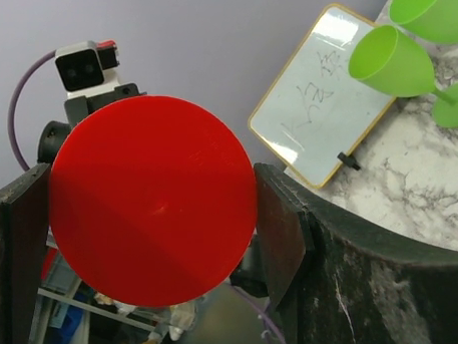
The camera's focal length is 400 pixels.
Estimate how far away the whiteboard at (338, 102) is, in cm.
78.1
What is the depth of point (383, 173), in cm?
63.4
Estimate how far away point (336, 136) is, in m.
0.706
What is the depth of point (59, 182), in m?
0.131
